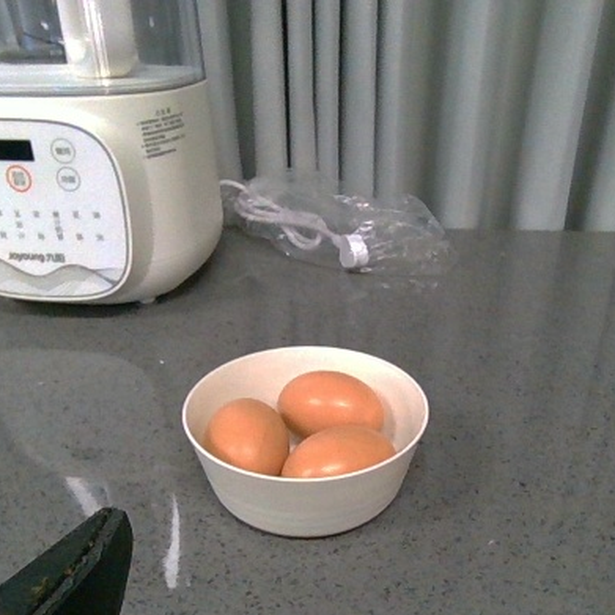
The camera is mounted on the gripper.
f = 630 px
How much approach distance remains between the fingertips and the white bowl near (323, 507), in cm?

13.4 cm

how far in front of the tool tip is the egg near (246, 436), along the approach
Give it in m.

0.168 m

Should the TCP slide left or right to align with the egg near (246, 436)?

Left

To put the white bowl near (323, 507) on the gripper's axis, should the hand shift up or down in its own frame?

Down

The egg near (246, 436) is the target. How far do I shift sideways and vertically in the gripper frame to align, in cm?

4.4 cm to the left, then 9.9 cm down

